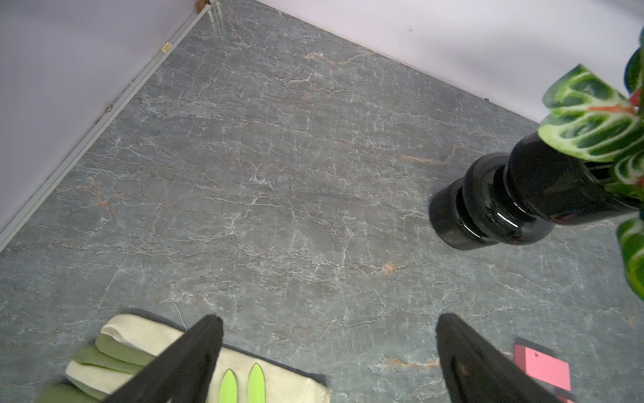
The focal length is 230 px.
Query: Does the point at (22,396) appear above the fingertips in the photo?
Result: no
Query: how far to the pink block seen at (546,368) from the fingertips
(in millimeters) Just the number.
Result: 351
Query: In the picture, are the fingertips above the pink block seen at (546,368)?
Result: yes
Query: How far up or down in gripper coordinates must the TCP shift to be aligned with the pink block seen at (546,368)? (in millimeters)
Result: 207 down
